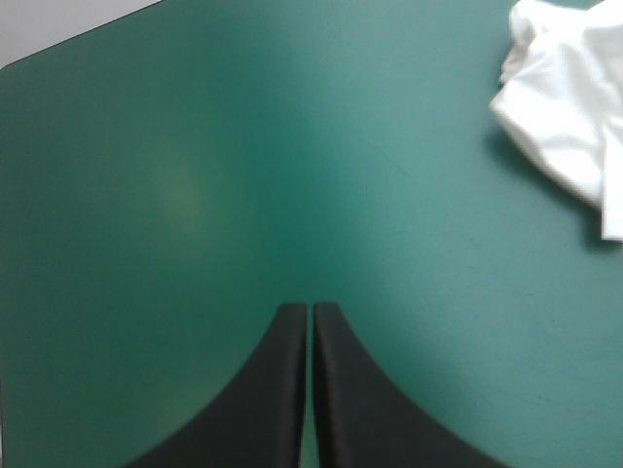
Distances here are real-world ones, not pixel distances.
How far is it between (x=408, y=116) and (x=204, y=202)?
212 mm

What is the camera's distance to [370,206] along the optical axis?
43.4 centimetres

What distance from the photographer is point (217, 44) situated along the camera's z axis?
0.53m

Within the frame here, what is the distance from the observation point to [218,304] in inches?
17.35

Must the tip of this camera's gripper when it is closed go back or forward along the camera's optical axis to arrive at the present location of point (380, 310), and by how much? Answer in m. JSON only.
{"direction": "forward", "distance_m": 0.286}

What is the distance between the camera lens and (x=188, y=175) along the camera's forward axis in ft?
1.60

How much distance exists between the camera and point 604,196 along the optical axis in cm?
37.5

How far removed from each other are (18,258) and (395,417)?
1.768 ft

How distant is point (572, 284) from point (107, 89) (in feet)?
1.65

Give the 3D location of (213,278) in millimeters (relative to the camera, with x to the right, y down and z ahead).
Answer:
(-88, 64, 450)

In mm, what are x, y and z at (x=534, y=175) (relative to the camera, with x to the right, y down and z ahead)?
(191, -29, 408)

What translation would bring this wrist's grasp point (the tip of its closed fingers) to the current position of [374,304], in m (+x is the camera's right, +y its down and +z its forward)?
(0.055, 0.049, 0.289)

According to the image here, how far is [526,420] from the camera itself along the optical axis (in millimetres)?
358

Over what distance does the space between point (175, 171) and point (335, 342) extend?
42.9 centimetres

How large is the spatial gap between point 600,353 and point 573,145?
0.16 meters

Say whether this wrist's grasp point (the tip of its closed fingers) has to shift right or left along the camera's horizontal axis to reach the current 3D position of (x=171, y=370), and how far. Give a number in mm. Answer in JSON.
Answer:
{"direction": "left", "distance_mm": 123}

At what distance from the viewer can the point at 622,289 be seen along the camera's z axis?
36.8 cm

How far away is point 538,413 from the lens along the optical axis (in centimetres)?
35.8

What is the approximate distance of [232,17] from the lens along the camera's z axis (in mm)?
534

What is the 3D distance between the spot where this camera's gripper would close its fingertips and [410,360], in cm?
29.5

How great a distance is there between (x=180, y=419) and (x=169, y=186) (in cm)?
21.9

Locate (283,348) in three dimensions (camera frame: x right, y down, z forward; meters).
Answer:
(-0.005, 0.026, 0.092)
